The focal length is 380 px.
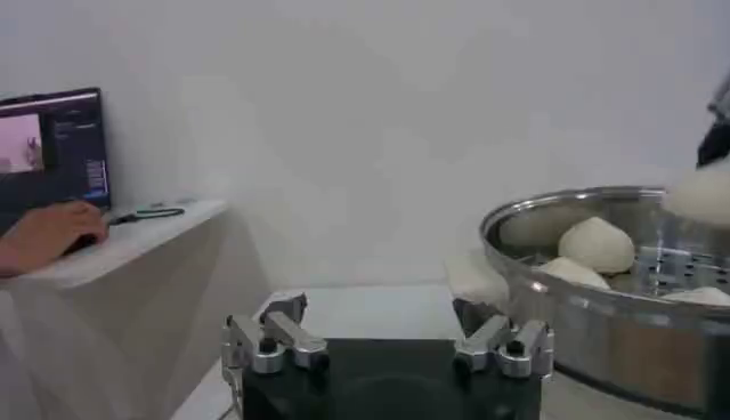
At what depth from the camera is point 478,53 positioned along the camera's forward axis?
2.078ft

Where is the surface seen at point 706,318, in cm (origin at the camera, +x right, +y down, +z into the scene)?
(18.5, 5.8, 20.2)

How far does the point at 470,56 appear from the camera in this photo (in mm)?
637

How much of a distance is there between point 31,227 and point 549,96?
0.790 metres

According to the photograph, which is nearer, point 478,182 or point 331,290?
point 478,182

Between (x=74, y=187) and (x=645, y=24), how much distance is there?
1076 mm

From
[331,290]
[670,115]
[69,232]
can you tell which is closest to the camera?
[69,232]

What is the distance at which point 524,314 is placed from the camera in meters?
0.287

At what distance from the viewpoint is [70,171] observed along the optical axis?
77.4 centimetres

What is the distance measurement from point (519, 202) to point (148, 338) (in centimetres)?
92.3

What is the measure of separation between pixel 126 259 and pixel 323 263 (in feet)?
1.230

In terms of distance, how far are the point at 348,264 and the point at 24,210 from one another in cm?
70.2

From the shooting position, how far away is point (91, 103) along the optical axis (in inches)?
29.98

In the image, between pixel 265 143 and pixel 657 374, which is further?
pixel 265 143

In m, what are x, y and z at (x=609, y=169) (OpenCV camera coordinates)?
(0.423, -0.070, 0.640)

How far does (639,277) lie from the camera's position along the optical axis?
38.1 centimetres

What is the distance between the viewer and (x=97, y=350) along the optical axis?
0.961 m

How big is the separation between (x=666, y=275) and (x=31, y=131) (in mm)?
1117

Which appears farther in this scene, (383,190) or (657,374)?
(383,190)

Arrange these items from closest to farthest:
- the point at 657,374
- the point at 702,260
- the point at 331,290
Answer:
the point at 657,374 < the point at 702,260 < the point at 331,290

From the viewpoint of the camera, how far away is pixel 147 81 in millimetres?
751

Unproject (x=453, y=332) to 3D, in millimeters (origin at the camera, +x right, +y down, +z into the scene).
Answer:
(141, 189, 581)

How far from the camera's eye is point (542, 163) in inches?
25.99
